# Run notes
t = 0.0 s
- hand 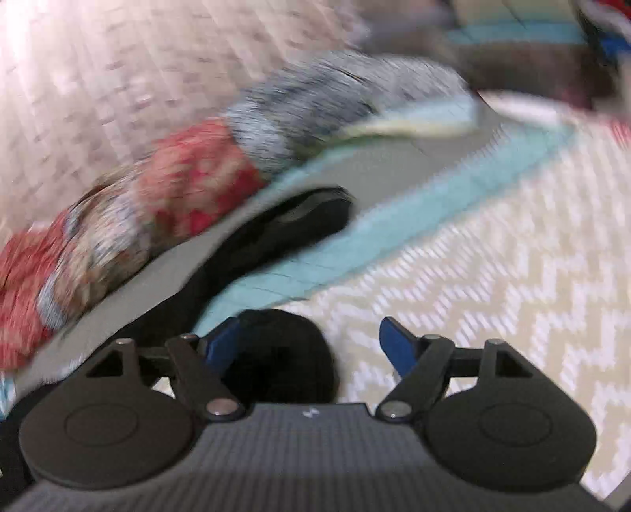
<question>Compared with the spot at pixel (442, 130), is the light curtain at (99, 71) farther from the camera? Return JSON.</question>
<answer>{"estimate": true}</answer>
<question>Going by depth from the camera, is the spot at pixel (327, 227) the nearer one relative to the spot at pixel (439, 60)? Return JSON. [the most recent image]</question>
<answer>{"estimate": true}</answer>
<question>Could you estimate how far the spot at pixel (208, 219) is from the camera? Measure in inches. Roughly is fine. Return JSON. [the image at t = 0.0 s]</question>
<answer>{"estimate_in": 23}</answer>
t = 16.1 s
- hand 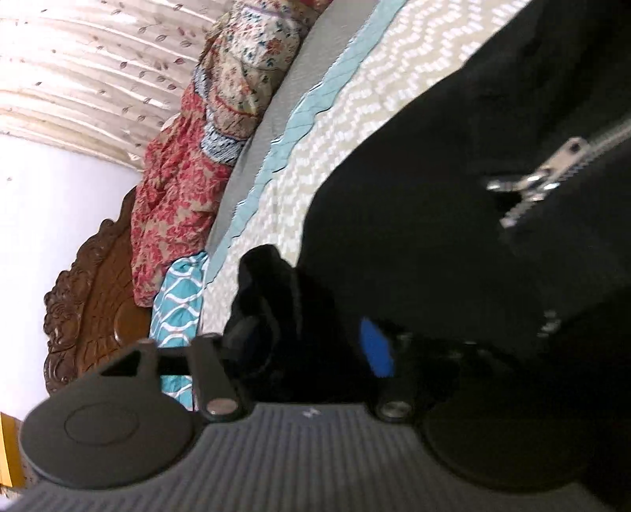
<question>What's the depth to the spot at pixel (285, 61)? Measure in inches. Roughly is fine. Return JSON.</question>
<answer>{"estimate_in": 20}</answer>
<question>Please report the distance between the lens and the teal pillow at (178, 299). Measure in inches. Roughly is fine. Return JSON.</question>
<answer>{"estimate_in": 30}</answer>
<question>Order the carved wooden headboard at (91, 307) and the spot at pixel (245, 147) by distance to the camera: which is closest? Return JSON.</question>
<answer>{"estimate": "spot at pixel (245, 147)"}</answer>
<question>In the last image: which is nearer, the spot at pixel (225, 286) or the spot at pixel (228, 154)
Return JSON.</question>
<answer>{"estimate": "spot at pixel (225, 286)"}</answer>
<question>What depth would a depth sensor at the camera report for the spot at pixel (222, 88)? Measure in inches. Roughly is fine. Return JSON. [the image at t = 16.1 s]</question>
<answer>{"estimate_in": 22}</answer>
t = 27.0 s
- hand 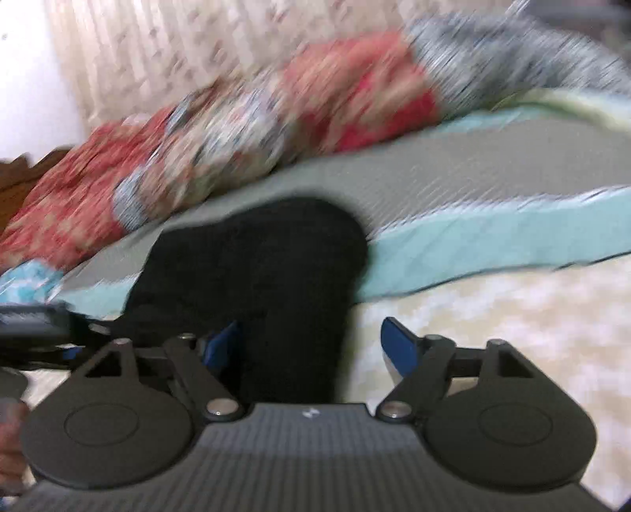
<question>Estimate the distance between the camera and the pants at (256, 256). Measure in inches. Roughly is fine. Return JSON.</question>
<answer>{"estimate_in": 7}</answer>
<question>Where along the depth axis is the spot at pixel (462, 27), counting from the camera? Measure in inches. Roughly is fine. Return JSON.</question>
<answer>{"estimate_in": 15}</answer>
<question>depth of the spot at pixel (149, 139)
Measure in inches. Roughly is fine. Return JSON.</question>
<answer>{"estimate_in": 31}</answer>
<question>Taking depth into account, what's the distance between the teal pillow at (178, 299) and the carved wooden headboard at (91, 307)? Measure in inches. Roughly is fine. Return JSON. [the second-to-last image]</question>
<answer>{"estimate_in": 20}</answer>
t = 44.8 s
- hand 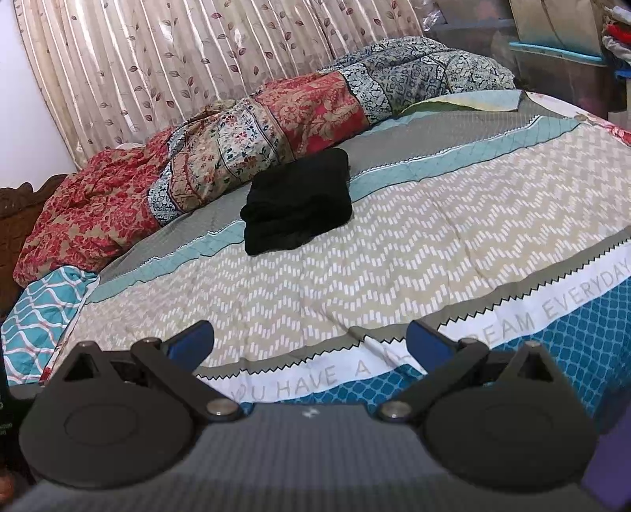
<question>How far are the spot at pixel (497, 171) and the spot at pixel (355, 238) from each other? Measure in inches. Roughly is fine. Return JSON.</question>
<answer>{"estimate_in": 10}</answer>
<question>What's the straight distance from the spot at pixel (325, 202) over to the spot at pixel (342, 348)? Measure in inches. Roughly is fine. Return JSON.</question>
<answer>{"estimate_in": 9}</answer>
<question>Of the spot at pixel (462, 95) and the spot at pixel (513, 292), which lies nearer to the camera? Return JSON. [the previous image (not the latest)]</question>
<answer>{"estimate": "spot at pixel (513, 292)"}</answer>
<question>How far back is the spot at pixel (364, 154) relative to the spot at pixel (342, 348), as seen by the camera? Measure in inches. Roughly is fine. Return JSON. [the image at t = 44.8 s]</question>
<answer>{"estimate_in": 13}</answer>
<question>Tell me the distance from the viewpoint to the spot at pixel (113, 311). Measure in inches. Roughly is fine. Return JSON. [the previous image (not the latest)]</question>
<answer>{"estimate_in": 14}</answer>
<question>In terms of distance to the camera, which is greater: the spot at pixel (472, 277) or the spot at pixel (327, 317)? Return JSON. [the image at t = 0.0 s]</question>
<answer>{"estimate": "spot at pixel (327, 317)"}</answer>
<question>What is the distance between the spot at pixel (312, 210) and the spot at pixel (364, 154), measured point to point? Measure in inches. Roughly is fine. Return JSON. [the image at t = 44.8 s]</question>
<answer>{"estimate_in": 10}</answer>
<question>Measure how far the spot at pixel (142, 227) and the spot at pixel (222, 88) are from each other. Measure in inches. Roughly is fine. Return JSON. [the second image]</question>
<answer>{"estimate_in": 28}</answer>
